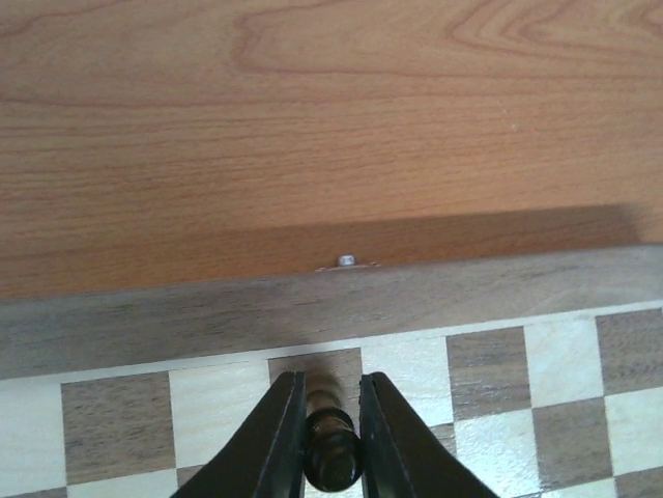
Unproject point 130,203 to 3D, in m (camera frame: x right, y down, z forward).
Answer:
(-0.073, -0.017, 0.148)

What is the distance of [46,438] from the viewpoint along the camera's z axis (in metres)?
0.117

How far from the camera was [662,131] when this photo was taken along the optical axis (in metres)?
0.192

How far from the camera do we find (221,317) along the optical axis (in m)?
0.128

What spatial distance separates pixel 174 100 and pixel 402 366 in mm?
129

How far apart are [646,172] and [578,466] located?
137 millimetres

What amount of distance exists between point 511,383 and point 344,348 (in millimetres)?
63

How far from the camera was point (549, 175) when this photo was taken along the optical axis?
180mm

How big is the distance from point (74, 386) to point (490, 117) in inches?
7.30

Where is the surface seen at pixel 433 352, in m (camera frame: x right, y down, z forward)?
(0.036, 0.035, 0.140)

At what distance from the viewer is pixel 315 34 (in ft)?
0.538

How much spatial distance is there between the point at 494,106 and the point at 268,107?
98 mm

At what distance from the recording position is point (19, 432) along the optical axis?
116mm

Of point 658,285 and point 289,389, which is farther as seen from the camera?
point 658,285

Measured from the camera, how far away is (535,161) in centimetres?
17.9

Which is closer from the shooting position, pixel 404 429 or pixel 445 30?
pixel 404 429

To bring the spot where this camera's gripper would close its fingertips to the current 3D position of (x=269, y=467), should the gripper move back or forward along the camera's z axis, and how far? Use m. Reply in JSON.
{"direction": "back", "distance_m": 0.038}

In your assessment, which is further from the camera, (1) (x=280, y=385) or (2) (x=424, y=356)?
(2) (x=424, y=356)

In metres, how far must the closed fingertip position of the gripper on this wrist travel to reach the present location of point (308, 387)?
0.037

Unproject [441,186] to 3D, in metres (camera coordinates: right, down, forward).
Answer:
(0.048, -0.027, 0.170)

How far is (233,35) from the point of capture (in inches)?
6.22

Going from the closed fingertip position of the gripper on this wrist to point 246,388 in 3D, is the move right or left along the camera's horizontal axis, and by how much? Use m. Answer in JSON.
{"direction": "left", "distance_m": 0.027}

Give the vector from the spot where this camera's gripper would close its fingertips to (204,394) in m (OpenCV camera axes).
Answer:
(-0.040, 0.010, 0.031)

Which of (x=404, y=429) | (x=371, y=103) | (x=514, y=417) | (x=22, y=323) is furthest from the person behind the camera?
(x=371, y=103)

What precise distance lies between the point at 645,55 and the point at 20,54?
0.268m

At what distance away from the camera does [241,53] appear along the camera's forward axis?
0.519 ft

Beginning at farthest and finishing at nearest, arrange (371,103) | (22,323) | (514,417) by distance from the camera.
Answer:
(371,103)
(514,417)
(22,323)
